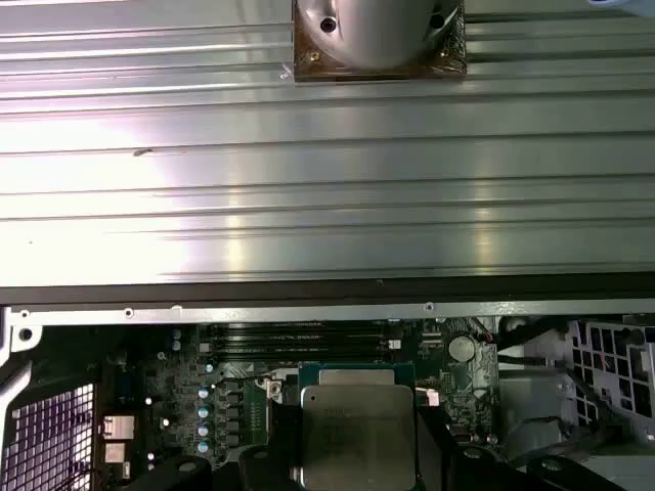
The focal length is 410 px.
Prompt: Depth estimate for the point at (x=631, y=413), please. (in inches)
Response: ~10.2in.

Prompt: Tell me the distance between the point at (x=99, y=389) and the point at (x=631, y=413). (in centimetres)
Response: ~36.8cm.

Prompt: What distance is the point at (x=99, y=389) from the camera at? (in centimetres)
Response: ~29.7cm.

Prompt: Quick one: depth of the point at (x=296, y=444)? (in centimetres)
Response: ~12.7cm.

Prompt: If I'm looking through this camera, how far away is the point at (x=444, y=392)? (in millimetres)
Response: ~320mm.

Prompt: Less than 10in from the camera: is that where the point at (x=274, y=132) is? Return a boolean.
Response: False

